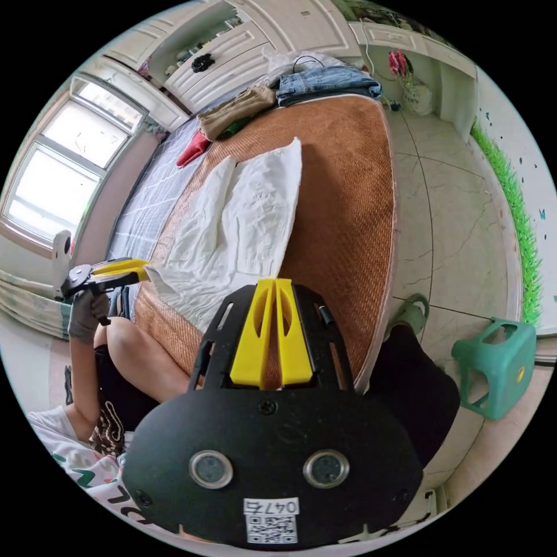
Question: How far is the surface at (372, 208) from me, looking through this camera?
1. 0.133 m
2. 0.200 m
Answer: 2

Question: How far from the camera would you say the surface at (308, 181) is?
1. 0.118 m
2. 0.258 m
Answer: 2

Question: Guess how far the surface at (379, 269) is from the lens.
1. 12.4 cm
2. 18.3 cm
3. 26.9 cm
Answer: 2

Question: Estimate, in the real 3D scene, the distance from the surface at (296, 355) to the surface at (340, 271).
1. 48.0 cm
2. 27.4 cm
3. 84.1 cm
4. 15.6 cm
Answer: 4

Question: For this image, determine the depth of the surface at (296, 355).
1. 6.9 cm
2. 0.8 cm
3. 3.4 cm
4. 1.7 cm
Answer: 1

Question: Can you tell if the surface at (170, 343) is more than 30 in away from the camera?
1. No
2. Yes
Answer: 1

